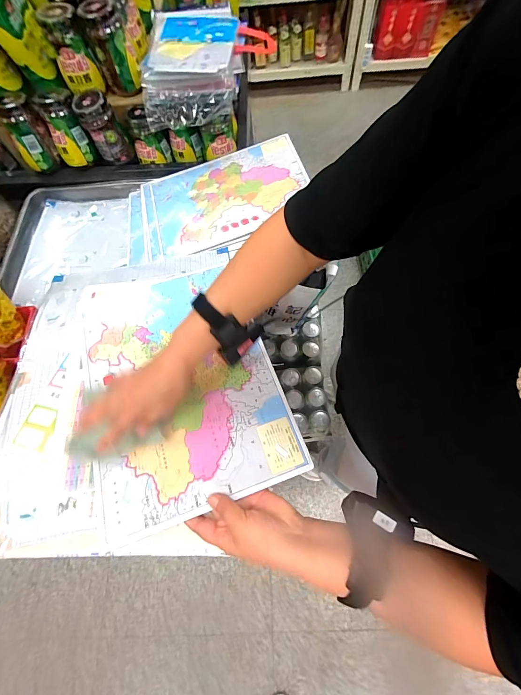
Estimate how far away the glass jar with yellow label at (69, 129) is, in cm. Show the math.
Endpoints: (48, 91), (84, 167)
True span ≈ 20.4 cm
Apparent span = √((84 - 48)² + (167 - 91)²) = 84 px
Focal length ≈ 310 px
Depth = focal length · true span / apparent span = 310 · 20.4 / 84 = 75.3 cm
